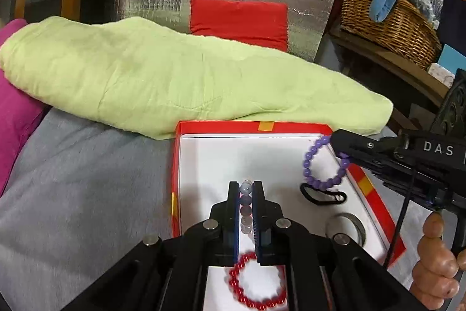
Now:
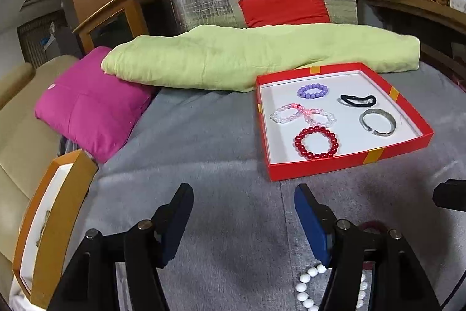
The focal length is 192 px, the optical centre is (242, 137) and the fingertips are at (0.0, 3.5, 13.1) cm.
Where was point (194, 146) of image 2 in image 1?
[77, 238]
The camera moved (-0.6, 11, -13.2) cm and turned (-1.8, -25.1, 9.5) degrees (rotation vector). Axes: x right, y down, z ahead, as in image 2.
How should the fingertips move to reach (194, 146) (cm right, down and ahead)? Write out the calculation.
In image 1: (77, 238)
Lens distortion: too large to triangulate
Estimated depth ≈ 31.6 cm
Right of the camera ≈ -8.1 cm
Down from the camera ≈ 1.5 cm
From the fingertips = (right, down, depth) - fingertips = (-8.1, 1.5, 31.6) - (0.0, 3.5, 13.1) = (-8.1, -2.0, 18.5) cm
Between the fingers? no
